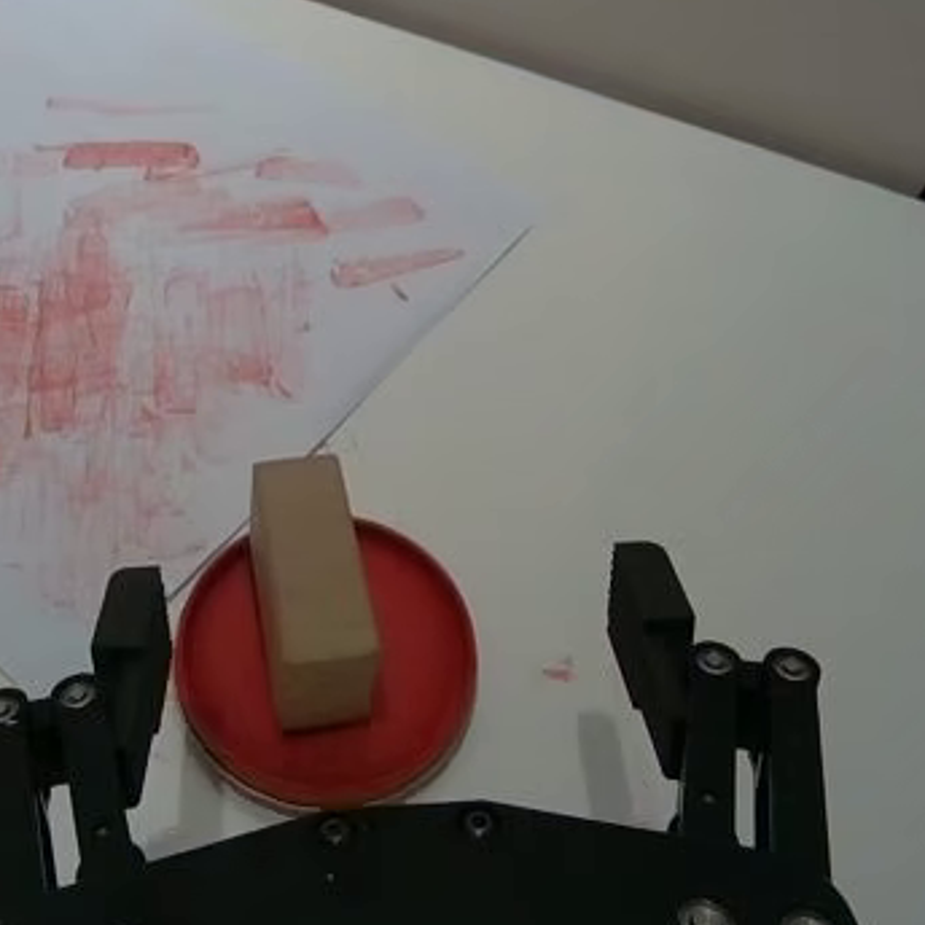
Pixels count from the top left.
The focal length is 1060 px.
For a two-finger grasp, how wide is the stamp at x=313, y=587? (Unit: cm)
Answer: 2.1 cm.
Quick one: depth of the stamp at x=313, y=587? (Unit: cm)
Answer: 20.3 cm.
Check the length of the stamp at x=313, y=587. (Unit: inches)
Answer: 2.1 in.
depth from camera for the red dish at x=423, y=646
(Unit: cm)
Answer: 23.2 cm.
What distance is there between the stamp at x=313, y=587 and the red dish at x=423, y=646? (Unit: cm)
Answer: 4.2 cm.
